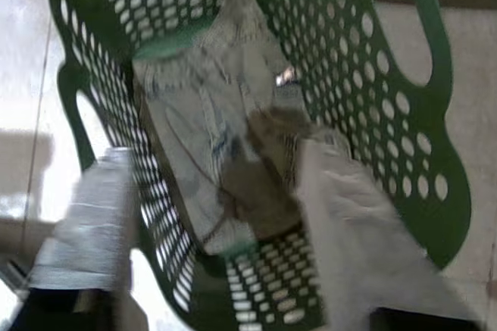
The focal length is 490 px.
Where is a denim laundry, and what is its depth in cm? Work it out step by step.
Pixel: (224, 119)
Edge pixels: (194, 36), (271, 236)
Size in the image = sqrt((271 - 194)**2 + (236 - 36)**2) = 214 px
Actual size ~ 28.8 cm
Distance from the camera = focal length * actual size / size in the image = 490 * 28.8 / 214 = 65.9 cm
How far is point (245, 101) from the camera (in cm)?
63.9
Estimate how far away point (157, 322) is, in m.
0.692
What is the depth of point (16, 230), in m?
0.696
